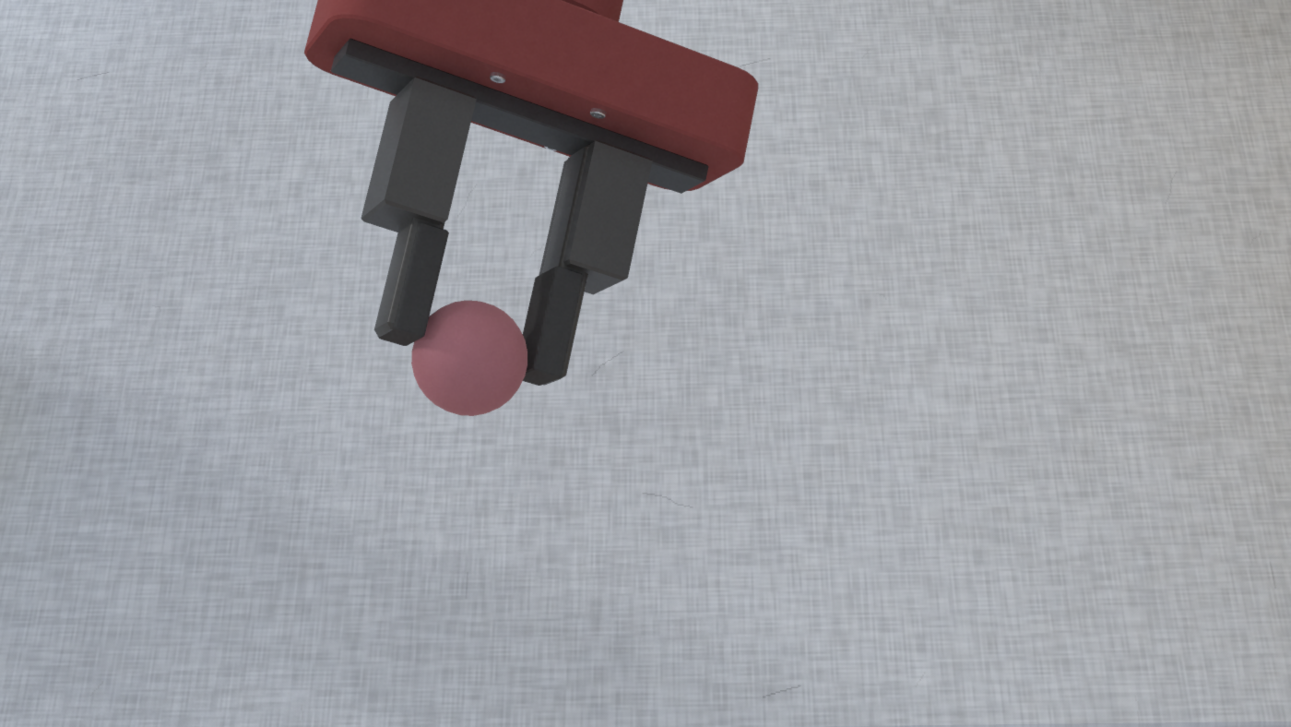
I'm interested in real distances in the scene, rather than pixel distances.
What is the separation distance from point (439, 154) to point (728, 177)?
0.295 metres

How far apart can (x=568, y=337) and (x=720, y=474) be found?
0.647 ft

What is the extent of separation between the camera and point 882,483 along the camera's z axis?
0.738 m

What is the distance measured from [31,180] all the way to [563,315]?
384 millimetres

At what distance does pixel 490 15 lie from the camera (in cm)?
54.8

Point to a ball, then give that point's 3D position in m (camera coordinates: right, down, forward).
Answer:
(469, 358), at (-0.053, -0.002, 0.540)

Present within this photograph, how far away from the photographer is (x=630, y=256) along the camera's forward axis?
1.870 feet

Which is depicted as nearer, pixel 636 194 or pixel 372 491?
pixel 636 194

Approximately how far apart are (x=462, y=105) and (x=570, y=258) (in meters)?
0.057

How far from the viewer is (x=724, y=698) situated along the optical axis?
691 millimetres

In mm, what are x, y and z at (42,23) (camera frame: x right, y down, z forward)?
(-297, -167, 889)

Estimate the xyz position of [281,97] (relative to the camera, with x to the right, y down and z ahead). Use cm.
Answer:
(-17.3, -12.7, 85.9)

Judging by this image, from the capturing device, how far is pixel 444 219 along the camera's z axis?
0.547 meters

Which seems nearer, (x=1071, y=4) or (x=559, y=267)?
(x=559, y=267)

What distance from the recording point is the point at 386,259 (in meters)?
0.806

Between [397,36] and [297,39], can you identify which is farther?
[297,39]

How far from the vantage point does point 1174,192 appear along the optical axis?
81.3 centimetres

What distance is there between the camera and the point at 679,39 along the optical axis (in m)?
0.871
